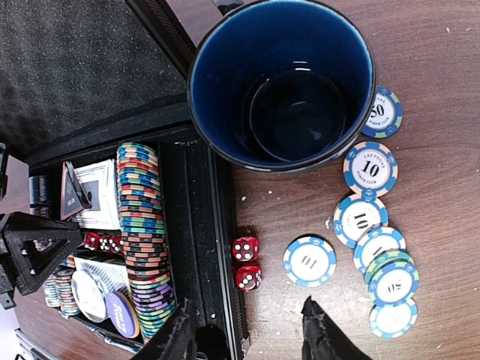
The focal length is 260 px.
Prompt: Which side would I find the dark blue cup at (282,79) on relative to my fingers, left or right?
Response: Right

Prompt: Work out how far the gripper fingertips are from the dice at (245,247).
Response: 9.0 cm

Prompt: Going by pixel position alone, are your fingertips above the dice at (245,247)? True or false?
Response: False

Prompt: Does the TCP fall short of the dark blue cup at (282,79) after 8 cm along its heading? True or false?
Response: True

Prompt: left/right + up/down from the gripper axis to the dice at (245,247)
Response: Left by 0.1 cm, down by 3.2 cm

